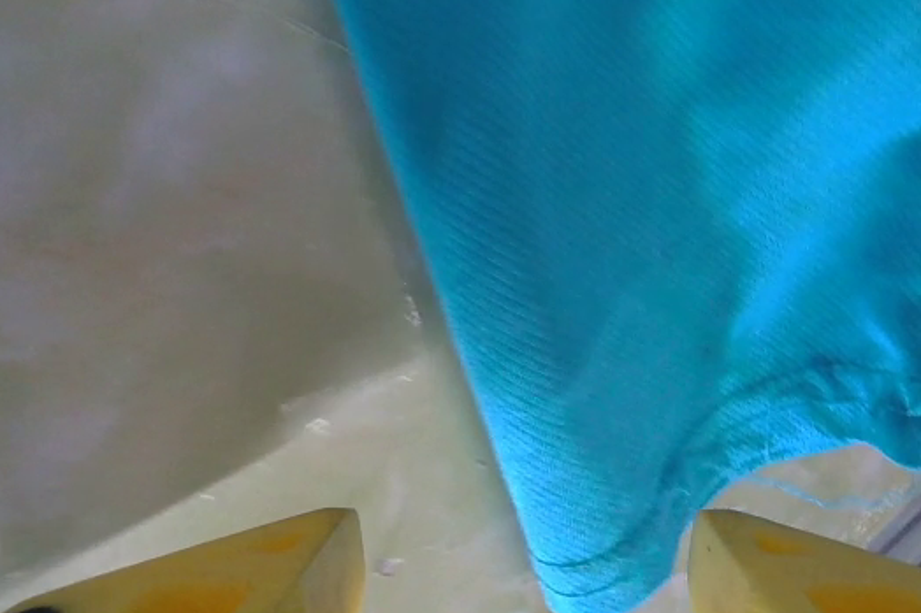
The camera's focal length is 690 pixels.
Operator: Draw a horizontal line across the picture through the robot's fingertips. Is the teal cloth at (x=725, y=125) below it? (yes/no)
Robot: No
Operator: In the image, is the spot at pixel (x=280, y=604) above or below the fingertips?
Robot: Below
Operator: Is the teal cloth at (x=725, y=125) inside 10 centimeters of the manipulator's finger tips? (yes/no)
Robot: Yes
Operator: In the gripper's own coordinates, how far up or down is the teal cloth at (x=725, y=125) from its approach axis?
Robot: 3.6 centimeters up
